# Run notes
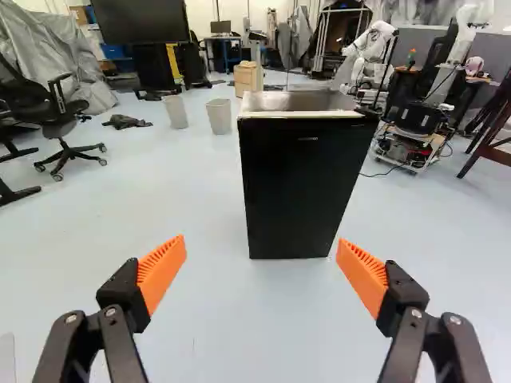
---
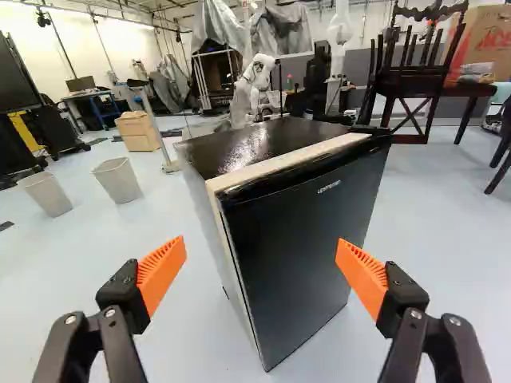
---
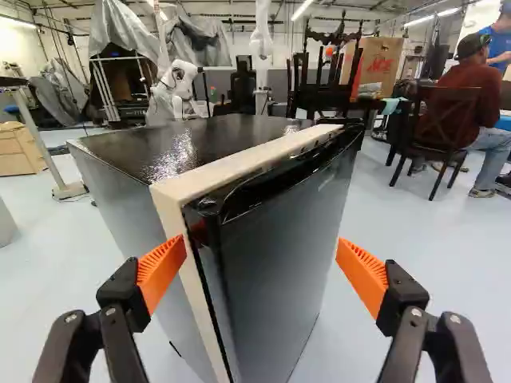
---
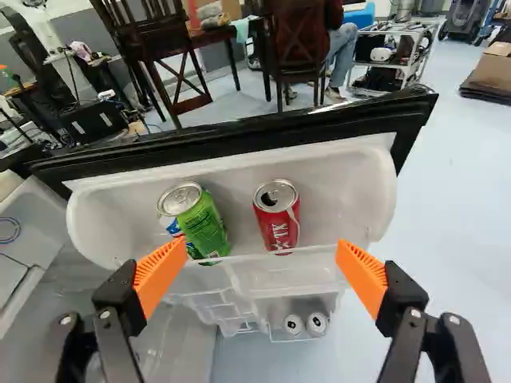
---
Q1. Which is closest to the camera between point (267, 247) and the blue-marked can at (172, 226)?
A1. The blue-marked can at (172, 226)

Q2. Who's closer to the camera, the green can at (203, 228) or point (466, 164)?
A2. The green can at (203, 228)

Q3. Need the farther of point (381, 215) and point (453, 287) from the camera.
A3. Point (453, 287)

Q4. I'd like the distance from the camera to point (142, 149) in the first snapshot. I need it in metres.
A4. 2.19 metres

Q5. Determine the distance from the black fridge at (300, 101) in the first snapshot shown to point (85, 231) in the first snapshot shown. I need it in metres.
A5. 1.56 metres

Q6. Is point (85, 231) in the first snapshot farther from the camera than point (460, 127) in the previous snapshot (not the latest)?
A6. Nope

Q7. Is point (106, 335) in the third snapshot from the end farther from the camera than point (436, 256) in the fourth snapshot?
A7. Nope

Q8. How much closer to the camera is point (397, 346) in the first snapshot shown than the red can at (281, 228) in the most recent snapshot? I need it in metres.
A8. 0.14 metres

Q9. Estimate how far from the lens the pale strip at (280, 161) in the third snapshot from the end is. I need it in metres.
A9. 0.38 metres

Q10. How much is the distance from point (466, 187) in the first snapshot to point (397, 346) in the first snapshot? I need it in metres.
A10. 2.34 metres

